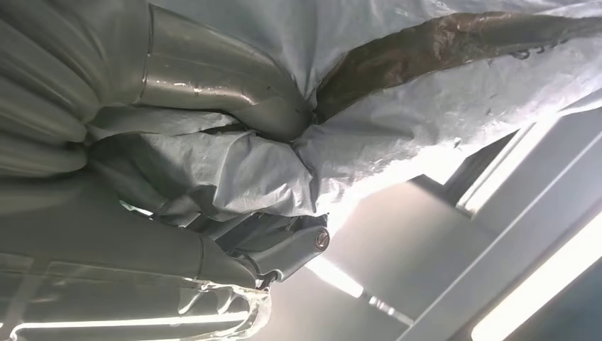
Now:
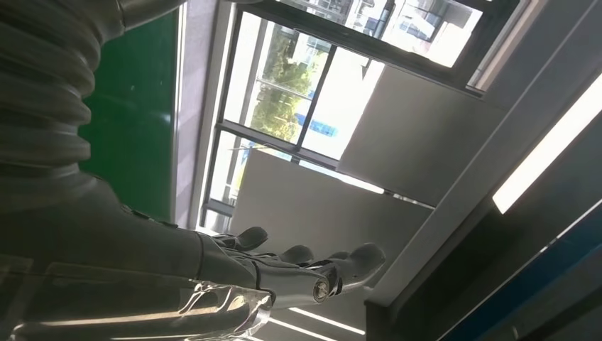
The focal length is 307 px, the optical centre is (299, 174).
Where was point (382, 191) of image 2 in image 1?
[360, 293]
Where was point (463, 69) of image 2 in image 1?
[453, 189]
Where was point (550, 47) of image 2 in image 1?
[539, 185]
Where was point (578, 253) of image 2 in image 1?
out of view
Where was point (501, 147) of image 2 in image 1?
[487, 274]
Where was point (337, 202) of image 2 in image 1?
[310, 295]
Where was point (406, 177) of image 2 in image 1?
[386, 284]
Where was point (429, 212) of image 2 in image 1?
[404, 328]
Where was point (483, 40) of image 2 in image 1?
[475, 165]
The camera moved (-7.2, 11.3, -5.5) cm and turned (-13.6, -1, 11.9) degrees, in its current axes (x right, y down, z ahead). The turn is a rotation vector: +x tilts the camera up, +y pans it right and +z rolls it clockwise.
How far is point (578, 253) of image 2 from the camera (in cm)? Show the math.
Same point in image 1: out of view, so can't triangulate
Estimated depth ≈ 134.4 cm
